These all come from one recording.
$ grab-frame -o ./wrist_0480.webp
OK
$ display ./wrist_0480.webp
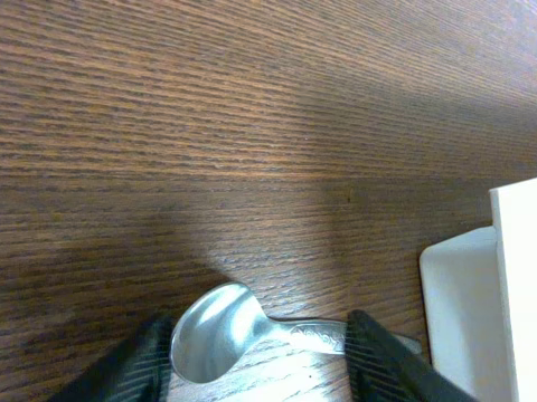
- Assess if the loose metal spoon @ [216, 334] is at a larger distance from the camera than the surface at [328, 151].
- No.
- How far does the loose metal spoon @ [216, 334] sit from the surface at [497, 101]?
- 0.223 m.
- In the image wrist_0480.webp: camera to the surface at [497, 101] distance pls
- 0.225 m.
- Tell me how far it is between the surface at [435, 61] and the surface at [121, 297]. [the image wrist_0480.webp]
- 0.185 m.
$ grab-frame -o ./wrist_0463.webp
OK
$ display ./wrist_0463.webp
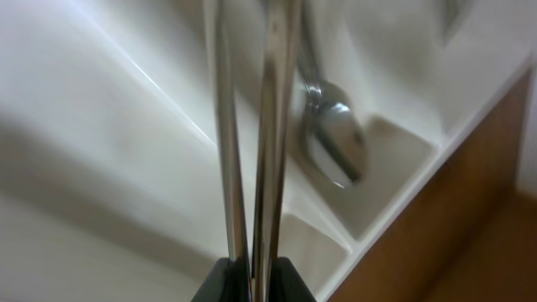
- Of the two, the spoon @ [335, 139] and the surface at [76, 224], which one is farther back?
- The spoon @ [335, 139].
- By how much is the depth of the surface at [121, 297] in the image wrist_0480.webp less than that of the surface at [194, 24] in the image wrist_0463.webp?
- 0.046 m.
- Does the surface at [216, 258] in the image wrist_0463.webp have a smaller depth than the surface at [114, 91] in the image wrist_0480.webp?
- No.
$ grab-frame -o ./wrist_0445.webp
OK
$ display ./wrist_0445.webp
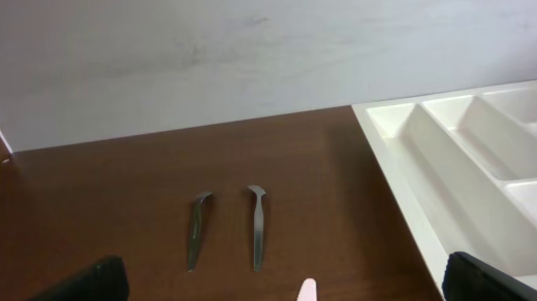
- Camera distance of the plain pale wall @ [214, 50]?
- 0.578 m.
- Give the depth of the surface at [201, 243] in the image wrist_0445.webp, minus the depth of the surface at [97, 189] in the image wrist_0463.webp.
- 0.213 m.
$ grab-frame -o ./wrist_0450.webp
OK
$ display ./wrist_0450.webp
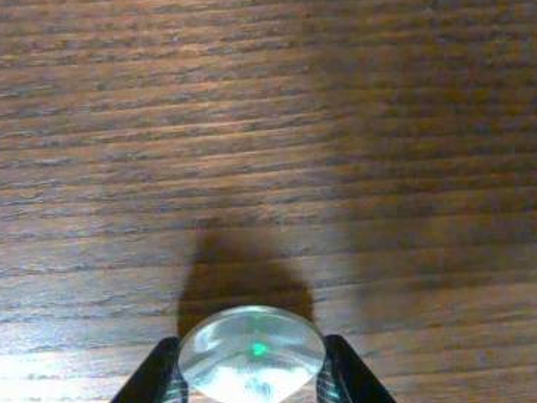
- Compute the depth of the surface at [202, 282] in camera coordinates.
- 0.095 m.
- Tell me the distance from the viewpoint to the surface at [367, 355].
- 0.104 m.
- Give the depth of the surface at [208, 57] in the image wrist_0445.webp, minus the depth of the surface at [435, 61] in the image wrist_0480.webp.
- 0.395 m.
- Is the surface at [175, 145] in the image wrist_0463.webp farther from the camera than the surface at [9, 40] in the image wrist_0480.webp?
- Yes.
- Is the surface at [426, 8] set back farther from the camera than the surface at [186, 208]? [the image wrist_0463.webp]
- Yes.
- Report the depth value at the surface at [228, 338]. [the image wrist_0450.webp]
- 0.097 m.
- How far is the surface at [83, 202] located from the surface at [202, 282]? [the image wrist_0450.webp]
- 0.028 m.
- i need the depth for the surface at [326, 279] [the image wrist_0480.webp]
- 0.138 m.
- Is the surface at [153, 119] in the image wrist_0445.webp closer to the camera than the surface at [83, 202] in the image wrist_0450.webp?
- No.
